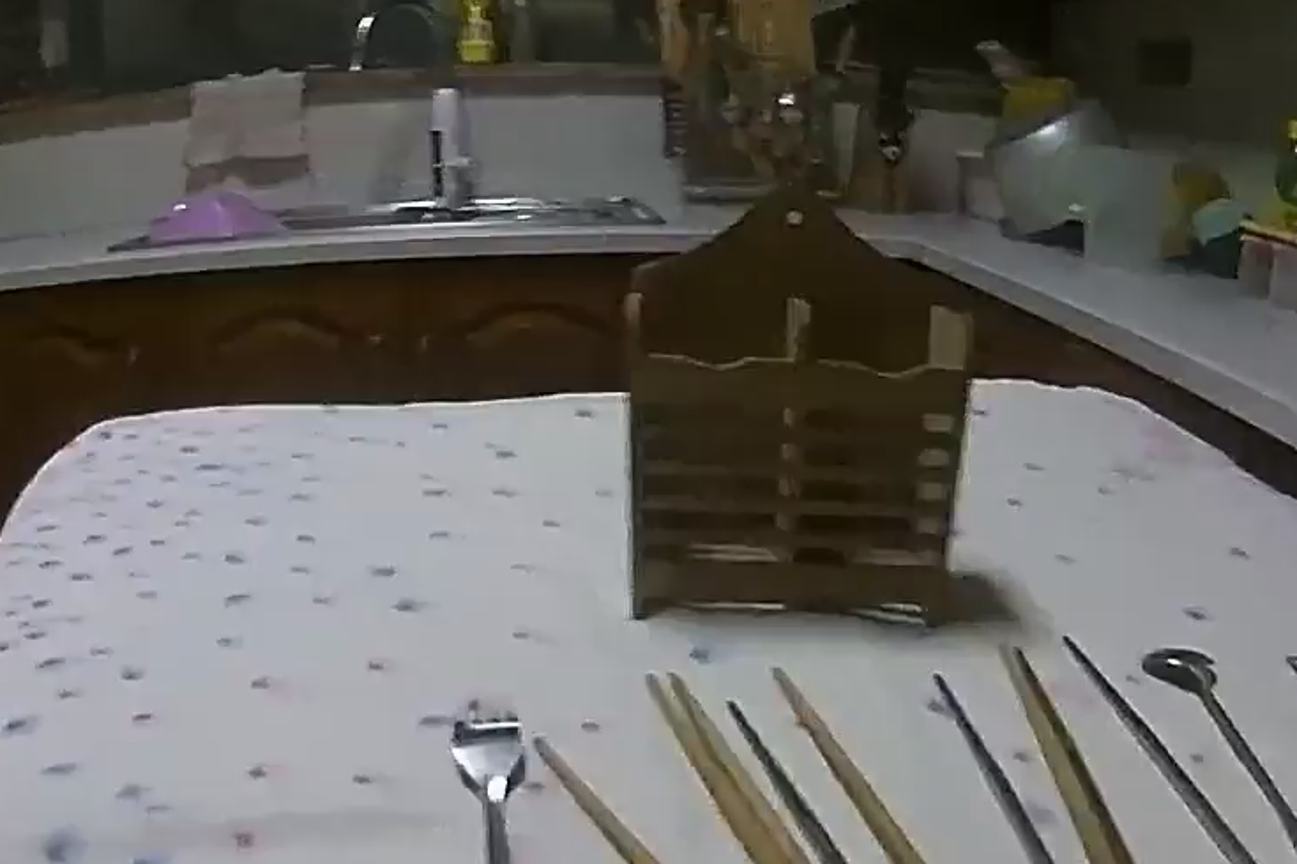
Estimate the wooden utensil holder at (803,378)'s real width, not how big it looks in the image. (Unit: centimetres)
14.2 cm
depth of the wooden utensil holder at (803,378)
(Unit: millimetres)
433 mm
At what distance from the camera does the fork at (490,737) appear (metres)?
0.387 m
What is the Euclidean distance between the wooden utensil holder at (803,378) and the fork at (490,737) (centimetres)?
19.2 cm
